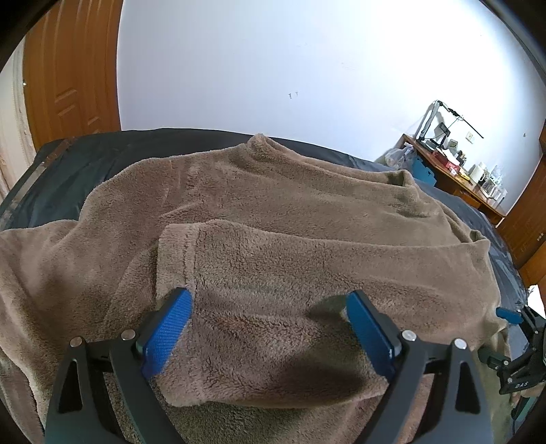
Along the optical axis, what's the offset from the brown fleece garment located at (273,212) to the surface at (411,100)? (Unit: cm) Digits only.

87

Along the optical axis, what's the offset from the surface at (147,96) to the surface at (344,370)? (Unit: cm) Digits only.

-95

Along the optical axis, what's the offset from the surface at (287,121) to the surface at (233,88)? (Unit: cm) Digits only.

-19

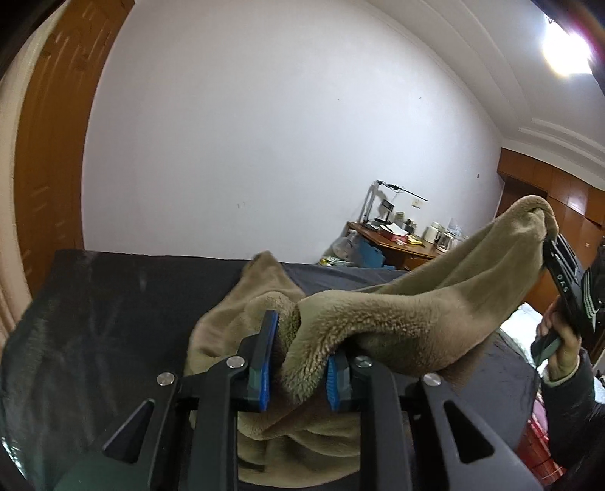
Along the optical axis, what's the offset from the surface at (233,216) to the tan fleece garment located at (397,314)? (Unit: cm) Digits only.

-156

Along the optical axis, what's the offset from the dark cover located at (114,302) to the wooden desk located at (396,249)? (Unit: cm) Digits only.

146

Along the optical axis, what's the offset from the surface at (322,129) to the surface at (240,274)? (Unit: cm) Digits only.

-104

